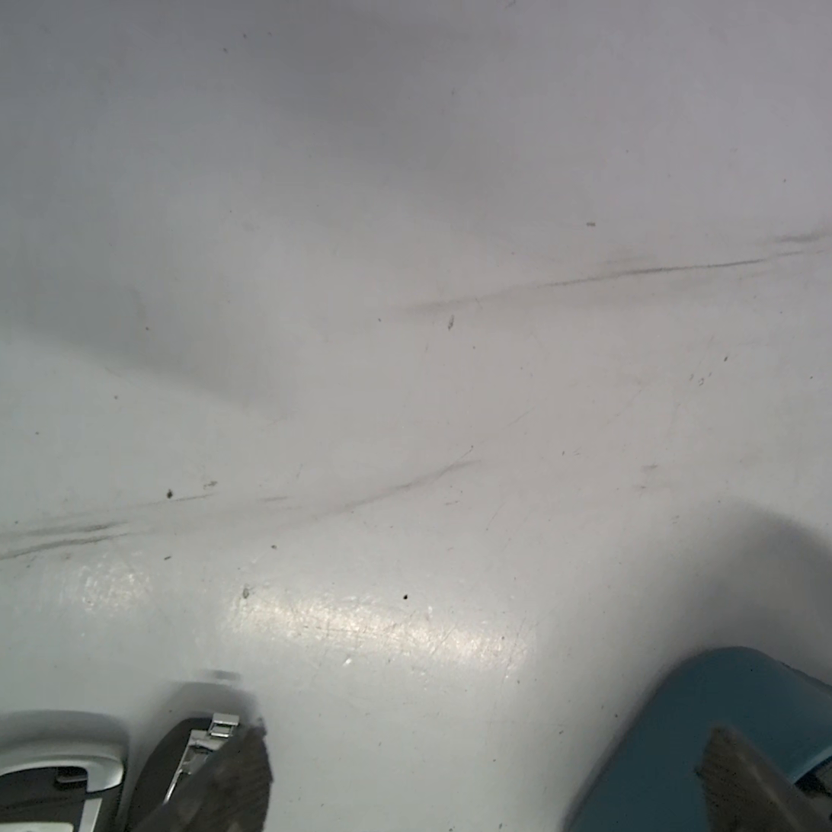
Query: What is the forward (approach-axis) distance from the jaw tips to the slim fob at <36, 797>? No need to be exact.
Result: Approx. 1 inch.
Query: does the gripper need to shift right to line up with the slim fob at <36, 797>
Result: No.
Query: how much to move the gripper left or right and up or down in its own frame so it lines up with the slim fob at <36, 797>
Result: Move 121 mm to the left and 57 mm down.
